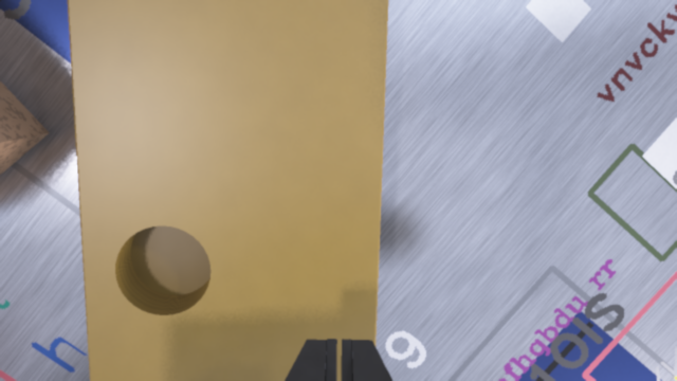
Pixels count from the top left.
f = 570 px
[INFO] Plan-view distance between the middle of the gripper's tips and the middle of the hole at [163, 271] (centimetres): 4.5 centimetres
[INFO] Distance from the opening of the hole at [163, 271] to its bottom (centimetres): 1.5 centimetres
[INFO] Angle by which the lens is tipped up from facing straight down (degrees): 12 deg
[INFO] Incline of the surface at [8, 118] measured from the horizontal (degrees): 90 deg
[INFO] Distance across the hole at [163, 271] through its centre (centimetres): 2.4 centimetres
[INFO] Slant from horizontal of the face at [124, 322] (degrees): 0 deg
